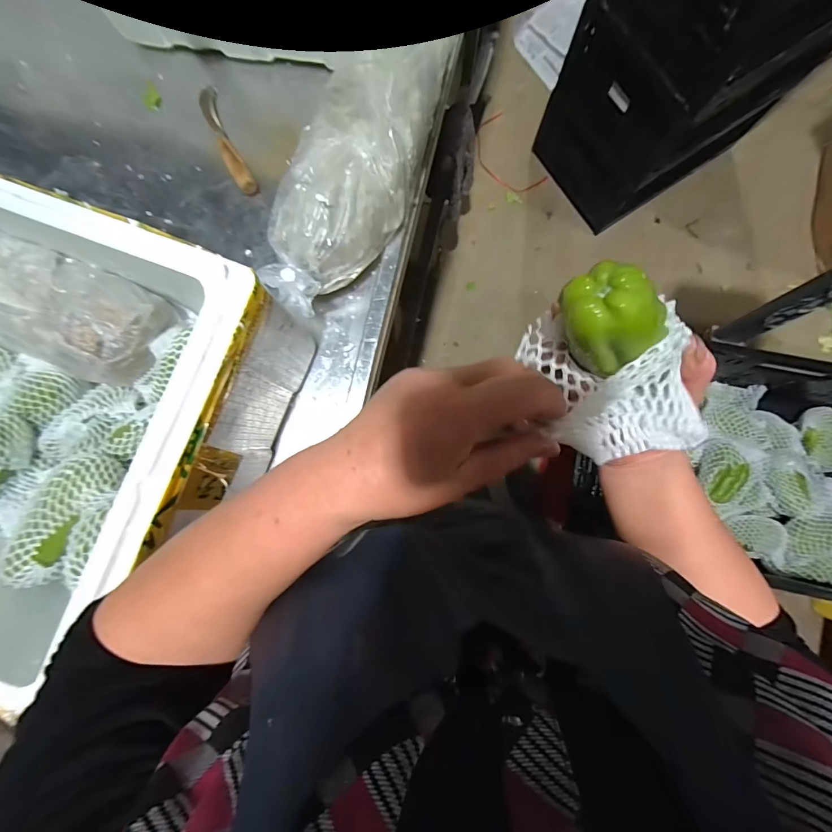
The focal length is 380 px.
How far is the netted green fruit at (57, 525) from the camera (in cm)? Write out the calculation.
Edges: (103, 453), (13, 586)
Real span across the line of sight ~ 15.6 cm
Apparent span = sqrt((103 - 13)**2 + (586 - 453)**2) = 161 px
Depth = focal length * real span / apparent span = 380 * 15.6 / 161 = 36.8 cm
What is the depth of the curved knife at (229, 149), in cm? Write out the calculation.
Edges: (202, 89), (251, 196)
Real span across the line of sight ~ 16.4 cm
Apparent span = sqrt((251 - 202)**2 + (196 - 89)**2) = 118 px
Depth = focal length * real span / apparent span = 380 * 16.4 / 118 = 52.8 cm
